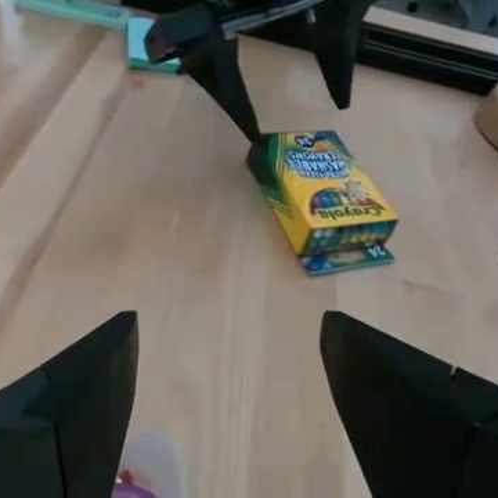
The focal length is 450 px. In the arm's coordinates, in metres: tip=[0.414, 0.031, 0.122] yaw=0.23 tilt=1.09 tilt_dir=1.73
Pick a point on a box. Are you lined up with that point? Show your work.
Box: pixel (336, 215)
Where the gripper would land, going straight down: (169, 476)
Gap right in the picture ≈ 0.101 m
Gap up in the picture ≈ 0.154 m
Picture right, in the arm's axes = (cos(yaw), sin(yaw)) = (cos(0.23), sin(0.23)) = (0.974, 0.228)
Picture up, in the arm's axes = (-sin(yaw), cos(yaw)) = (-0.228, 0.974)
Move = gap right × picture right + gap up × picture up = 0.101 × (0.974, 0.228) + 0.154 × (-0.228, 0.974) = (0.063, 0.173) m
New position = tip + move = (0.414, 0.031) + (0.063, 0.173) = (0.477, 0.204) m
Length of the move = √(0.063² + 0.173²) = 0.184 m
Lined up (within 0.02 m)? 0.184 ≥ 0.02, so no
